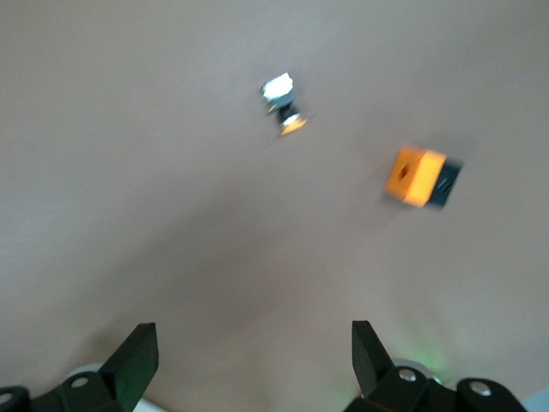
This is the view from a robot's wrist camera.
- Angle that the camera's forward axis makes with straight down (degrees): 17
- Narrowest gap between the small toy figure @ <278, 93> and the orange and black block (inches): 6.4
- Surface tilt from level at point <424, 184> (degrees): 5
